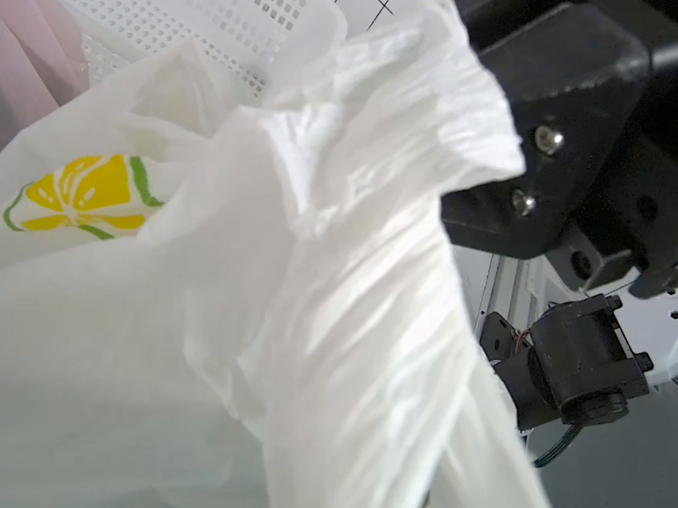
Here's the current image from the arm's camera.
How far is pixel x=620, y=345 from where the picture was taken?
38.7 centimeters

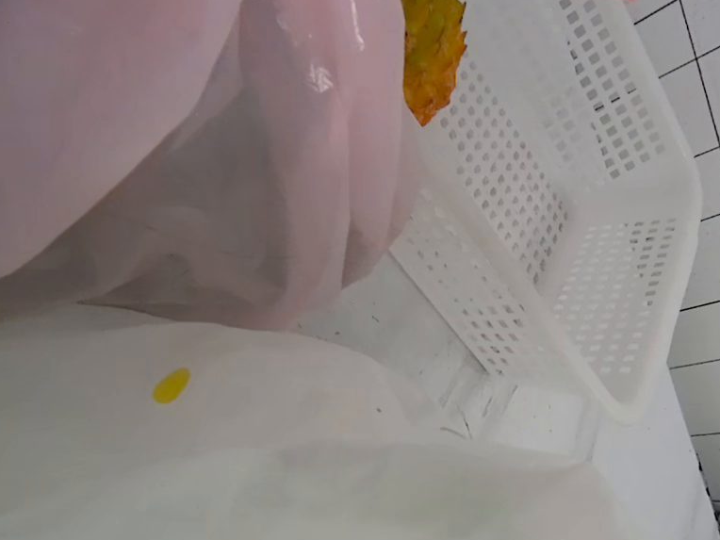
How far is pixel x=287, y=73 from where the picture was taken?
18.2 centimeters

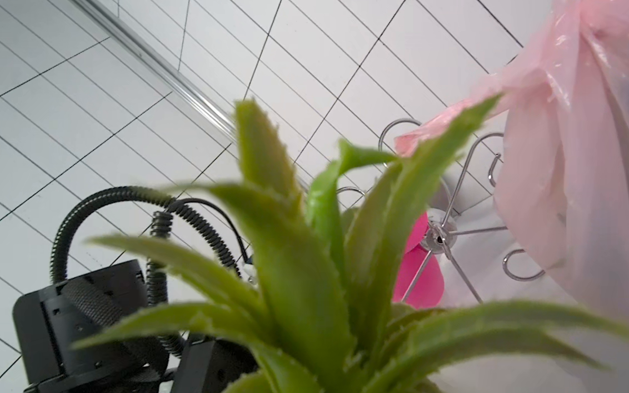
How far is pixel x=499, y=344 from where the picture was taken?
6.4 centimeters

